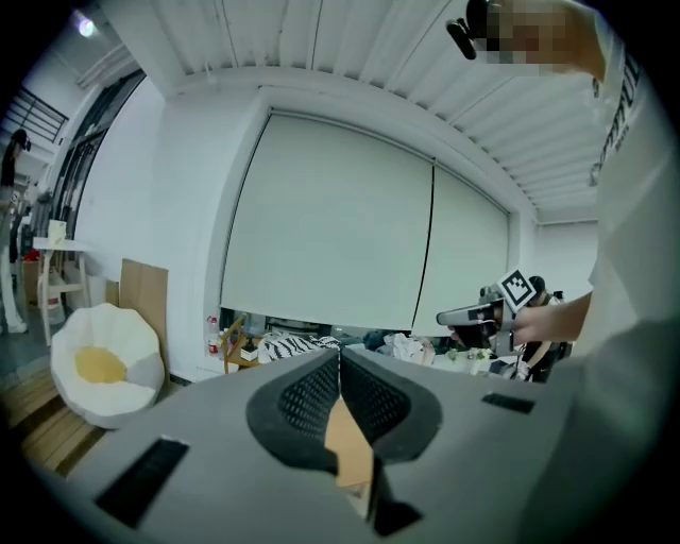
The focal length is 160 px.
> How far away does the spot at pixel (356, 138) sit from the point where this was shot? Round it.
Around 50 in.
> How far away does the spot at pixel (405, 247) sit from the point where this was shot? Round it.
Around 56 in.
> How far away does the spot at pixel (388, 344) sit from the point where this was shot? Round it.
Around 58 in.
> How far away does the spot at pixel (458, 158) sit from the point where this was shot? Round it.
Around 53 in.
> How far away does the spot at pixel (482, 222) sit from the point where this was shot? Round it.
Around 65 in.
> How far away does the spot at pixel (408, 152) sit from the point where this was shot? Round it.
Around 54 in.
